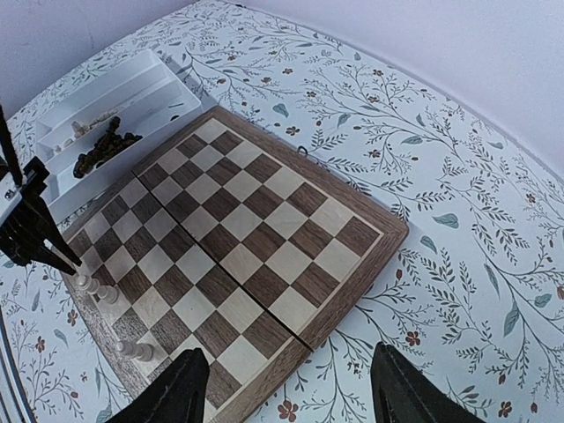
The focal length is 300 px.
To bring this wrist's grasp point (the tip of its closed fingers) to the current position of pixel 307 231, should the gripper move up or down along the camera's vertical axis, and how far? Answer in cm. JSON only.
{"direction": "up", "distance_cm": 3.2}

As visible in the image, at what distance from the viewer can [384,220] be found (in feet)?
0.893

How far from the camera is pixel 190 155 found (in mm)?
333

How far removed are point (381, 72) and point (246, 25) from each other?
319 millimetres

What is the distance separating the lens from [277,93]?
1.373ft

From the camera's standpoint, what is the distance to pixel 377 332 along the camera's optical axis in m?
0.243

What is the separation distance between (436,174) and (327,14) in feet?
1.294

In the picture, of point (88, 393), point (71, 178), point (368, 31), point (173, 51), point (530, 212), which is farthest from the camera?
point (173, 51)

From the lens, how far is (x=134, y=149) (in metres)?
0.341

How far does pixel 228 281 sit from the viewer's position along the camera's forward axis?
25.2 centimetres

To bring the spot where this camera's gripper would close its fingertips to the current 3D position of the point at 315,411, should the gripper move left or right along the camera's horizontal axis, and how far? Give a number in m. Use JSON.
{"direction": "right", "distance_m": 0.025}

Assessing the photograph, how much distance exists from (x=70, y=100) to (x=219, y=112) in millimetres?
342

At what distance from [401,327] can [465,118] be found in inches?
12.49

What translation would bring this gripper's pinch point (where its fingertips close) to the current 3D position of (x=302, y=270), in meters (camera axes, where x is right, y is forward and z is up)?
(0.015, 0.160, 0.000)

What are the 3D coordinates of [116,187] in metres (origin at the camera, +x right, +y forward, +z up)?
(-0.199, 0.320, 0.026)

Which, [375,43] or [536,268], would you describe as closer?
[536,268]

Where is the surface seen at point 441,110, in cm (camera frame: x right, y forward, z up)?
(23.2, 38.2, 14.4)

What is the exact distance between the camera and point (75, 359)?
23.9cm

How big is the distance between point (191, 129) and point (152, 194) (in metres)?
0.100

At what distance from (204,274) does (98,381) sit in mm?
166

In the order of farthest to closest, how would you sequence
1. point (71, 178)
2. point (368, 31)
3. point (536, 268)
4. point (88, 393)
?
point (368, 31) > point (71, 178) > point (536, 268) > point (88, 393)

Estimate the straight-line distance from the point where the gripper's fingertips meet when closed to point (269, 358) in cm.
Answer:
14.0

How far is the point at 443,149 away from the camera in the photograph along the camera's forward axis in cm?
34.4

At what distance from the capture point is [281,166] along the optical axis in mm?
315

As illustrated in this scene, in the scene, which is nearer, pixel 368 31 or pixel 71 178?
pixel 71 178

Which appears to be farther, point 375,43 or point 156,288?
point 375,43

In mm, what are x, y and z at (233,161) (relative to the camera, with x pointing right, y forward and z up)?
(-55, 323, 52)
